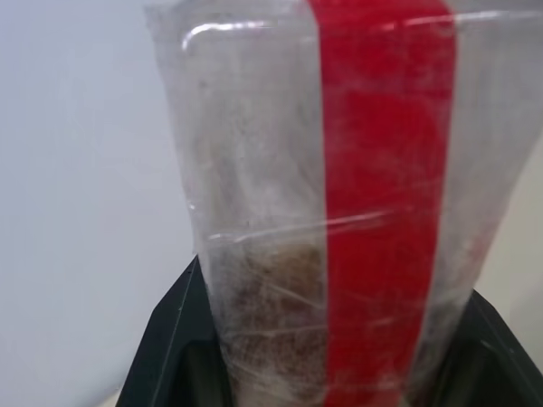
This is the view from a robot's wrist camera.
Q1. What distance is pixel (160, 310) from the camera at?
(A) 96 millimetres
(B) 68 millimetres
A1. B

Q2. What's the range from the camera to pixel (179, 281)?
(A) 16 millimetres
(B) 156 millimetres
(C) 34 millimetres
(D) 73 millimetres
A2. D

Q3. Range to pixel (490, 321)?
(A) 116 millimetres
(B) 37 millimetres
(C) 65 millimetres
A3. C

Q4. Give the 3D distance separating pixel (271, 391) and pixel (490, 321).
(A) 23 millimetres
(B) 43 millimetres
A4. B

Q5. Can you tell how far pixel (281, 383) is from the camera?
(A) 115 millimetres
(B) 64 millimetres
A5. B

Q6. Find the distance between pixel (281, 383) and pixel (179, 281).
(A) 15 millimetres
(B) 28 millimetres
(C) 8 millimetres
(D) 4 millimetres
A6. B

